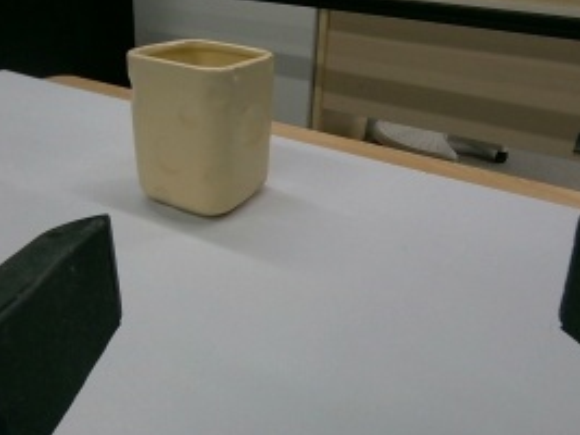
How wide does the cream square cup at <200, 79> measure?
(A) 20.8 cm
(B) 9.6 cm
(B) 9.6 cm
How far off is the cream square cup at <200, 79> from whoever took this picture?
(A) 28.8 cm
(B) 17.1 cm
(A) 28.8 cm
